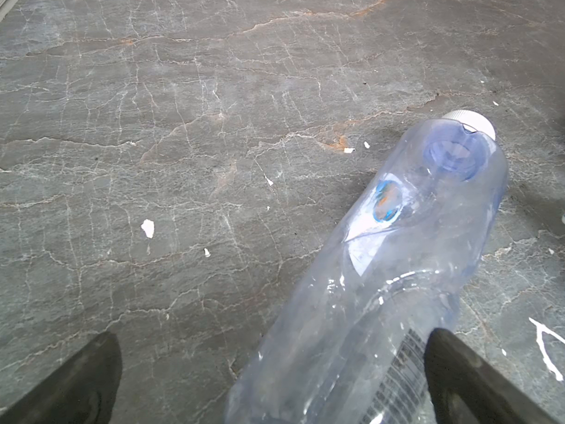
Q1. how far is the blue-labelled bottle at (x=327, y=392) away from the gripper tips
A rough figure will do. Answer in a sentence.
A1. Measured at the fingertips, my distance to the blue-labelled bottle at (x=327, y=392) is 2 centimetres.

